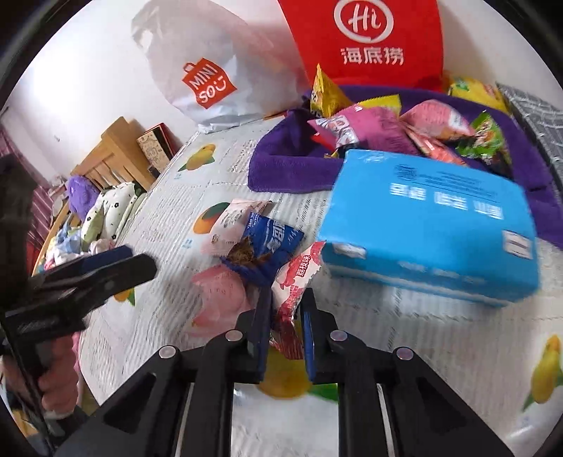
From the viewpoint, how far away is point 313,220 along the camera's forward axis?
19.8cm

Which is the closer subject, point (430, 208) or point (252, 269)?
point (430, 208)

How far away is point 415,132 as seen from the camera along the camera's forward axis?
7.20 inches

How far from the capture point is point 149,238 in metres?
0.271

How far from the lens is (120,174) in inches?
34.29

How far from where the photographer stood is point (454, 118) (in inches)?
6.11

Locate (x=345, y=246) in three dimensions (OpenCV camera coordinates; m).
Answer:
(0.032, 0.004, 0.115)

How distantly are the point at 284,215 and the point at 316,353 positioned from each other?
0.510ft

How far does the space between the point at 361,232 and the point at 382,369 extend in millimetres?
72

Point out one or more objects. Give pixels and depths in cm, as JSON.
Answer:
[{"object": "dark blue packet", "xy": [269, 246], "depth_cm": 17.8}, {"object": "blue tissue pack", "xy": [429, 218], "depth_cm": 10.1}, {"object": "purple cloth basket", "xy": [282, 169], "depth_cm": 20.7}]

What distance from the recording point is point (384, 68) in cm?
22.3

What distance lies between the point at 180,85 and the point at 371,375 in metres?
0.475

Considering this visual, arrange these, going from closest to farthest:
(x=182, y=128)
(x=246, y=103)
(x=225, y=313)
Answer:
(x=225, y=313), (x=246, y=103), (x=182, y=128)

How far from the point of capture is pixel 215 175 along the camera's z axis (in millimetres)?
291

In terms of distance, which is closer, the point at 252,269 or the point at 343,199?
the point at 343,199

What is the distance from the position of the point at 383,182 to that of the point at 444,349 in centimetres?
12.4

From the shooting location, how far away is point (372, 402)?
46mm

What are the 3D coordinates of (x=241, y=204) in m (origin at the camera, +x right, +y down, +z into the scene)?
(-0.046, -0.036, 0.220)
